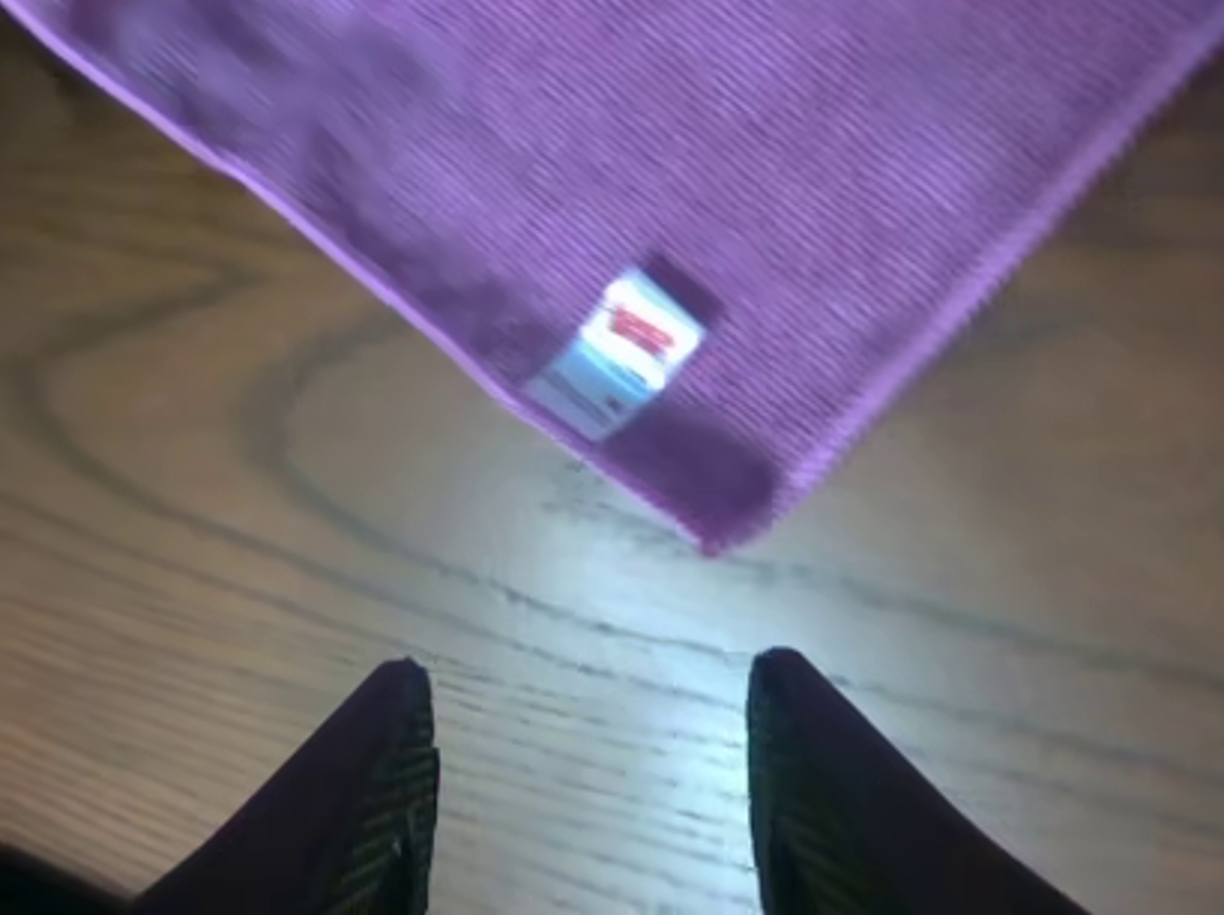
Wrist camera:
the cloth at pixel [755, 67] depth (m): 0.19
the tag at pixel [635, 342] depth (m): 0.21
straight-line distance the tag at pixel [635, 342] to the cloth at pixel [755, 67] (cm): 6
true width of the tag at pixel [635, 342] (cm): 2
